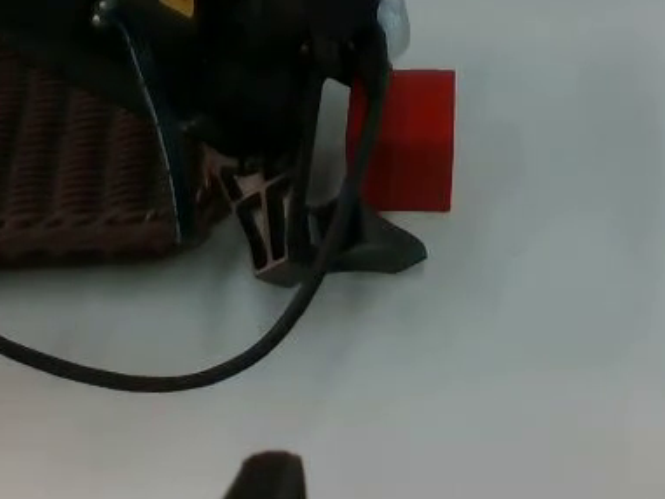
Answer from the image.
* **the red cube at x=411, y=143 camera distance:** 18.6 inches
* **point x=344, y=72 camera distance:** 15.1 inches
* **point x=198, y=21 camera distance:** 14.8 inches
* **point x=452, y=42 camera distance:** 23.1 inches
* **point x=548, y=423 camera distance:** 16.9 inches
